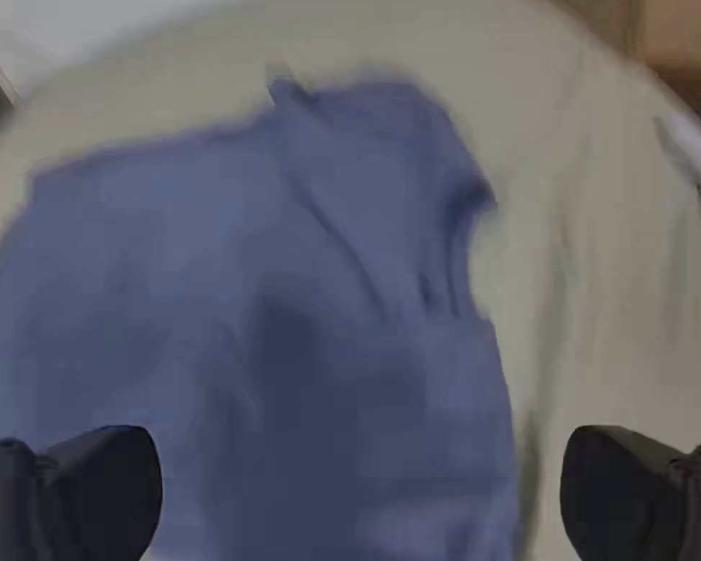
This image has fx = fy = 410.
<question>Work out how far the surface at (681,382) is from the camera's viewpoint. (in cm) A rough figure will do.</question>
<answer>22cm</answer>
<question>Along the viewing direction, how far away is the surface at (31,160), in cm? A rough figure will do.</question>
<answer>58cm</answer>
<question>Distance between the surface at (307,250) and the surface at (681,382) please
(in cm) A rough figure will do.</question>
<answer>32cm</answer>
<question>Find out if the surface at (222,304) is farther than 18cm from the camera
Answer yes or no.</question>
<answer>yes</answer>
